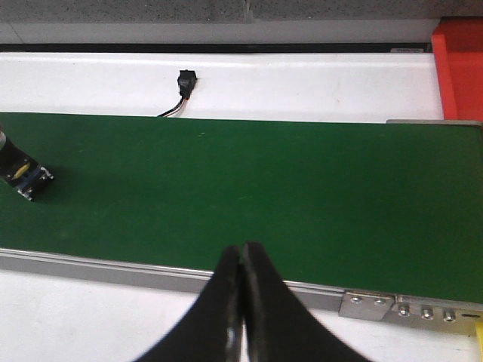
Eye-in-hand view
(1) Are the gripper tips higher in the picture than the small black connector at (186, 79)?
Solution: no
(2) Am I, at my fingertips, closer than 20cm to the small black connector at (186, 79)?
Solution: no
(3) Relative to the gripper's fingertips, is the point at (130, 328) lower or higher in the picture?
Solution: lower
